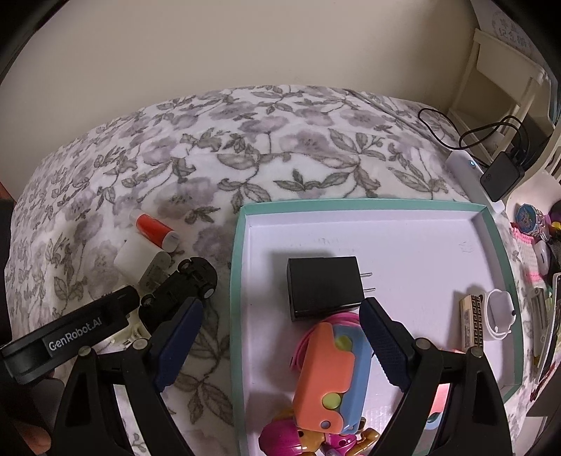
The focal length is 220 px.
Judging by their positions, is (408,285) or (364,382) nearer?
(364,382)

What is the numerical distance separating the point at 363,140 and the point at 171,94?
0.40 metres

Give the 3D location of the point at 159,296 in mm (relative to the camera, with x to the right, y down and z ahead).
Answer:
(-91, 42, 141)

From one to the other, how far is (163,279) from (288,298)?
0.370 ft

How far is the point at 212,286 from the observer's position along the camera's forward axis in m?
0.15

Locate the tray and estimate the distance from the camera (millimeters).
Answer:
(414,205), 177 millimeters

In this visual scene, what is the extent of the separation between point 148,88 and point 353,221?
19.66 inches

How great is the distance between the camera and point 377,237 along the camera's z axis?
7.28 inches

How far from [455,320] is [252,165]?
267mm

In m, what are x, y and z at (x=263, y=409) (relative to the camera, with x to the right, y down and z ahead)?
(-0.012, 0.125, 0.123)

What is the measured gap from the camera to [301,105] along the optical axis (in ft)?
0.98

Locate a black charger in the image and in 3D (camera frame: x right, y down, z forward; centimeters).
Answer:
(323,287), at (2.9, 3.1, 13.9)

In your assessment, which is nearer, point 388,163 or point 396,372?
point 396,372

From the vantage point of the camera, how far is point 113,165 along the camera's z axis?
25.7 centimetres

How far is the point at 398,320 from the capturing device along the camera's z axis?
0.15 m

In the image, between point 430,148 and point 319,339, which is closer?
point 319,339

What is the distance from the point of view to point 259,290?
0.548 ft

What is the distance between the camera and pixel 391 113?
295 millimetres

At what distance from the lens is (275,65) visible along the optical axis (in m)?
0.32
